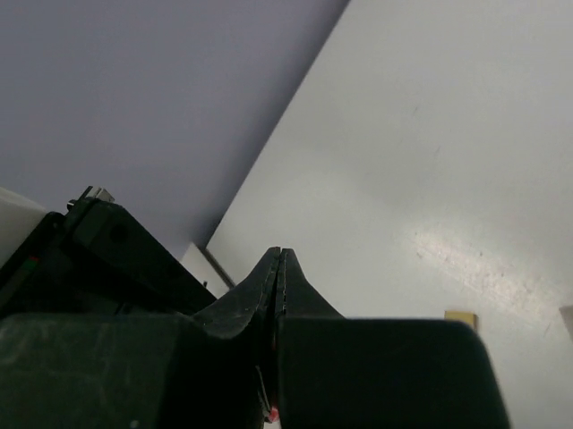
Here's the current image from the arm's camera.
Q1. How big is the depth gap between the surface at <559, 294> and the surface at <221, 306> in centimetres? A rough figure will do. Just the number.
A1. 27

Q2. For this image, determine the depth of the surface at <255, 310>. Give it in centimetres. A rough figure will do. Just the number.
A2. 8

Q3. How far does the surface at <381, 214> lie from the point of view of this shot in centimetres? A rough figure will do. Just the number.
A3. 53

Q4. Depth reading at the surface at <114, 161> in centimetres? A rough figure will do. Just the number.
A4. 67

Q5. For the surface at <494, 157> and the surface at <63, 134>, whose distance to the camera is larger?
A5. surface at <63, 134>

